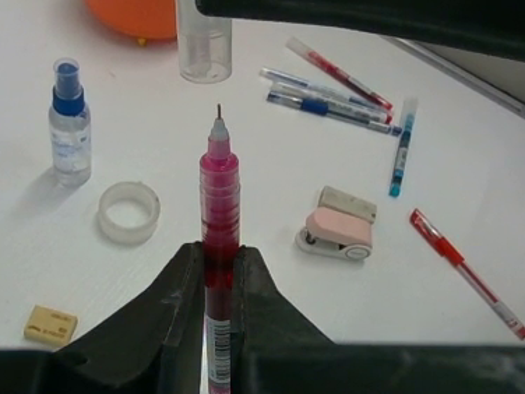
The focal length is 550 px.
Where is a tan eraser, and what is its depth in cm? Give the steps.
Pixel: (48, 326)
Edges: (28, 320), (73, 332)
Size in the image = sqrt((73 - 28)**2 + (332 - 320)**2) = 47 px
Real size ~ 3.4 cm
Depth = focal length * real size / size in the image = 550 * 3.4 / 47 = 39.8 cm
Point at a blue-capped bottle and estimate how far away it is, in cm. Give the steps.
Pixel: (70, 113)
Edges: (49, 123), (89, 121)
Size in the image = sqrt((89 - 49)**2 + (123 - 121)**2) = 40 px
Real size ~ 3.0 cm
Depth = focal length * real size / size in the image = 550 * 3.0 / 40 = 41.2 cm
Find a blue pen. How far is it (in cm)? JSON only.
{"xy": [408, 120], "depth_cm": 59.7}
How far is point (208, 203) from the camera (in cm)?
13.3
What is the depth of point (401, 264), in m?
0.500
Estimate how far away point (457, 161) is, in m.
0.585
